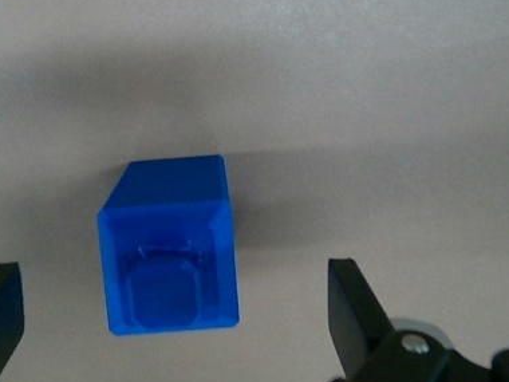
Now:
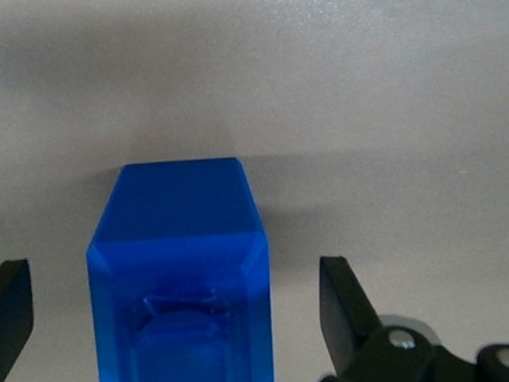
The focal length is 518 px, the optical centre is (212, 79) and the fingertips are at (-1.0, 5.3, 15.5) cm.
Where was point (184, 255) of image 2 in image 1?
[168, 216]
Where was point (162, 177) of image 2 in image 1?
[158, 169]
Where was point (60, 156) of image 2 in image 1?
[78, 155]
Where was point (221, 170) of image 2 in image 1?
[205, 163]
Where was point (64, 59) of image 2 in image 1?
[81, 77]
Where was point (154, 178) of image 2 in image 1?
[151, 170]
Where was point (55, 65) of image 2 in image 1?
[74, 81]
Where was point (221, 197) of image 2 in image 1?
[199, 179]
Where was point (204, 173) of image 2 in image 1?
[191, 165]
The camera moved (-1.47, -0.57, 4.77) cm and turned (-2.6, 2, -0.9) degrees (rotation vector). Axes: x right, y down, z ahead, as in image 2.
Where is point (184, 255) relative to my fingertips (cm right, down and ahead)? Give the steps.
In image 1: (168, 216)
Lens distortion: small
Without the rotation = (168, 216) rotated by (2.6, -2, 0.9) degrees = (148, 191)
Parallax in y = 191 - 255 = -64 px
Pixels from centre = 191 - 79 = 112 px
Depth = (focal length * move down - pixels from centre * move ahead) / parallax = (518 * (-0.57) - 112 * 4.77) / (-64) = (-295.26 - 534.24) / (-64) = -829.5 / (-64) = 13.0 cm
Right of the camera = (x - centre x) * depth / focal length = (184 - 212) * 13.0 / 518 = -0.7 cm
Down from the camera = (y - centre y) * depth / focal length = (255 - 79) * 13.0 / 518 = 4.4 cm
Offset = (right, down, depth) - fingertips = (-0.7, 4.4, 13.0) - (-1.0, 5.3, 15.5) = (0.3, -0.9, -2.5) cm
Between the fingers? maybe
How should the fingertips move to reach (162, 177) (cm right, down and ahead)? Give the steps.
In image 1: (158, 169)
Lens distortion: small
Without the rotation = (158, 169) rotated by (2.6, -2, 0.9) degrees = (139, 144)
Parallax in y = 144 - 177 = -33 px
Pixels from centre = 144 - 79 = 65 px
Depth = (focal length * move down - pixels from centre * move ahead) / parallax = (518 * (-0.57) - 65 * 4.77) / (-33) = (-295.26 - 310.05) / (-33) = -605.31 / (-33) = 18.3 cm
Right of the camera = (x - centre x) * depth / focal length = (162 - 212) * 18.3 / 518 = -1.8 cm
Down from the camera = (y - centre y) * depth / focal length = (177 - 79) * 18.3 / 518 = 3.5 cm
Offset = (right, down, depth) - fingertips = (-1.8, 3.5, 18.3) - (-1.0, 5.3, 15.5) = (-0.8, -1.8, 2.8) cm
Between the fingers? no
